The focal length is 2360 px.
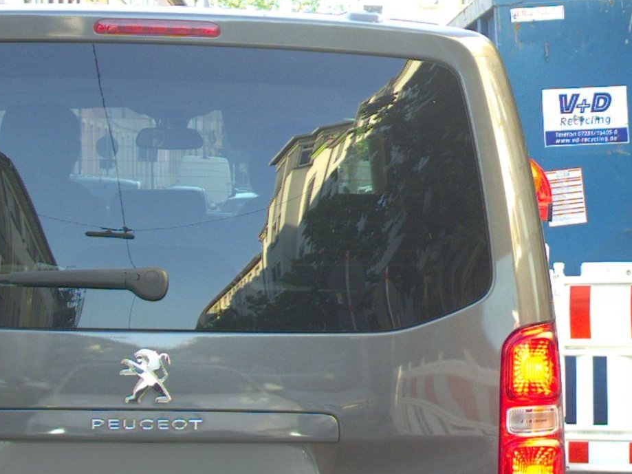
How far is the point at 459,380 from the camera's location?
4.88 m

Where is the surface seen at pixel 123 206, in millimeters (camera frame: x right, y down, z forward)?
(-393, -64, 4844)

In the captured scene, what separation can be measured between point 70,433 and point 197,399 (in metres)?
0.27

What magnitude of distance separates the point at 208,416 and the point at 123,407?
0.17 m

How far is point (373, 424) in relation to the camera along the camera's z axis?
4830mm

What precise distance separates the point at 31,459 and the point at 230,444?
0.40 metres

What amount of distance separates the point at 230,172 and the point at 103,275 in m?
0.34

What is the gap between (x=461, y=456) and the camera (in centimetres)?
488

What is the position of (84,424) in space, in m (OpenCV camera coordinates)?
(-0.47, 0.38, 4.80)

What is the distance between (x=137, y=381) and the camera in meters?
4.80

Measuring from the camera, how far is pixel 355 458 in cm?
481

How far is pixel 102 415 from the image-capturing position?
481 centimetres

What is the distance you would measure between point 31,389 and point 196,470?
1.24 feet

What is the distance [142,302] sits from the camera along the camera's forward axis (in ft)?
15.7

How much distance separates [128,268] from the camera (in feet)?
16.0

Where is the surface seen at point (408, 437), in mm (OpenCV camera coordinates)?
(191, 410, 4848)

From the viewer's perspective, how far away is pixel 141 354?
15.8 ft

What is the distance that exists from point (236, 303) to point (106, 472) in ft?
1.42
